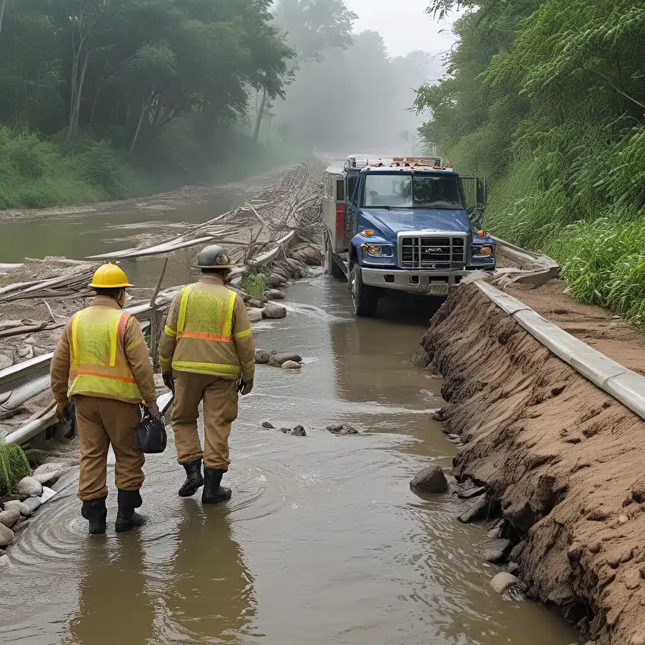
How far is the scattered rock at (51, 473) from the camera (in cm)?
717.2
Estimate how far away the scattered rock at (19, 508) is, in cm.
633.6
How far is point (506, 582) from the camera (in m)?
5.172
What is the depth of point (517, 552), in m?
5.480
